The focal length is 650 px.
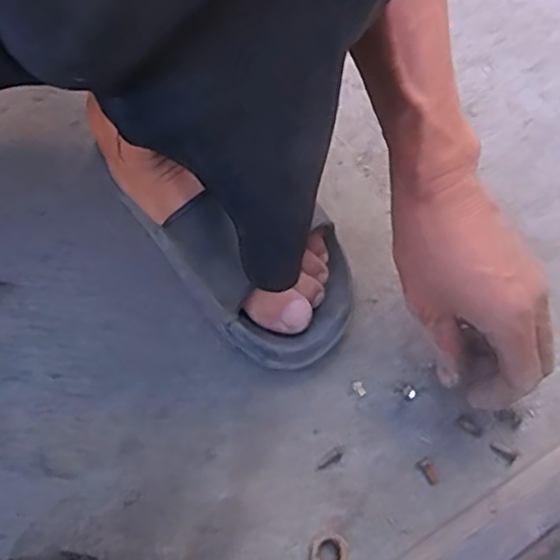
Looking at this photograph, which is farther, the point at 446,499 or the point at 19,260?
the point at 19,260

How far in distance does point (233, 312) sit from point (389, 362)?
0.110 m

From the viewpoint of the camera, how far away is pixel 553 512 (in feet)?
1.185

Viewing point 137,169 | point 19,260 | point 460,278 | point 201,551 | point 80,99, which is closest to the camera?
point 460,278

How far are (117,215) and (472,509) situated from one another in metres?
0.320

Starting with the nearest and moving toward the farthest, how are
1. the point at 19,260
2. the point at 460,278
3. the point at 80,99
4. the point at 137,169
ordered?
the point at 460,278
the point at 137,169
the point at 19,260
the point at 80,99

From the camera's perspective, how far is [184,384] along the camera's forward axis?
17.45 inches

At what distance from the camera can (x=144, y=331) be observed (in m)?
0.460

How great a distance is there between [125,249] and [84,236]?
35 millimetres

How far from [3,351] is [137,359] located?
9.0 cm

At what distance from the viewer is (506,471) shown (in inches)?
15.95

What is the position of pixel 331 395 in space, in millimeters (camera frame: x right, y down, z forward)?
(34, 74, 435)

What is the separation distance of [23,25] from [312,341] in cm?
28.3

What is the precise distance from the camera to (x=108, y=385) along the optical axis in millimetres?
446

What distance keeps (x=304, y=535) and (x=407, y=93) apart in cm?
25.8

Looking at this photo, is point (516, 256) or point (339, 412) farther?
point (339, 412)

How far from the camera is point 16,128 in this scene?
22.03 inches

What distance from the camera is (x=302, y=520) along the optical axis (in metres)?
0.398

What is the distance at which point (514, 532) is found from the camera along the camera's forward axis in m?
0.360

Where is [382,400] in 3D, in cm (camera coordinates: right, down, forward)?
(6.7, 7.6, 43.3)

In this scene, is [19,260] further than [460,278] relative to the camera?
Yes

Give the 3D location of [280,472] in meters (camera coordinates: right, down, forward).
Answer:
(0.001, 0.114, 0.412)

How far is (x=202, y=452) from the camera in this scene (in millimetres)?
422
